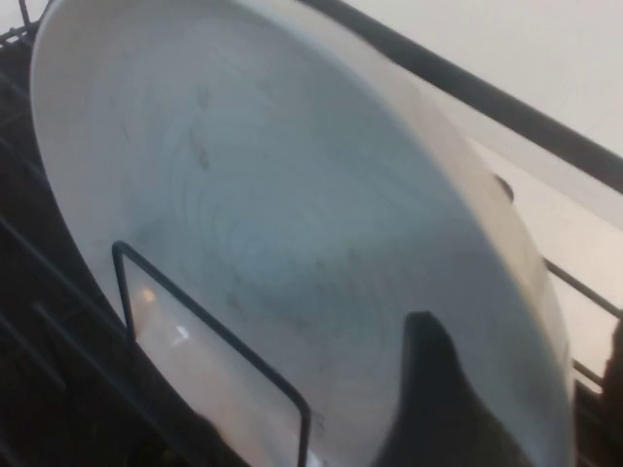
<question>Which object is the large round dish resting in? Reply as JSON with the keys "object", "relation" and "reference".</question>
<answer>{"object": "plate", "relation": "in", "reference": "dish rack"}</answer>
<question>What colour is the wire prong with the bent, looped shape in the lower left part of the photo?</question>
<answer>The bent wire prong is black.</answer>
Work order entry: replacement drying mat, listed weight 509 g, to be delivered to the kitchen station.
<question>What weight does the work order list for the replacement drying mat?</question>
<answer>The work order lists a weight of 509 g.</answer>
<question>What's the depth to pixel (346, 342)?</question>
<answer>~17.5cm</answer>
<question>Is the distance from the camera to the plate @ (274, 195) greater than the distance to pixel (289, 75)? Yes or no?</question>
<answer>Yes</answer>
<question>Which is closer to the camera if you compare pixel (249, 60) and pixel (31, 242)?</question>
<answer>Pixel (249, 60)</answer>
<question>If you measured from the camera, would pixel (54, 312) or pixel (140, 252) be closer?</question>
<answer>Pixel (140, 252)</answer>
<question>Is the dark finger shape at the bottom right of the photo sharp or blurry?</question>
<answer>Blurry, out of focus</answer>
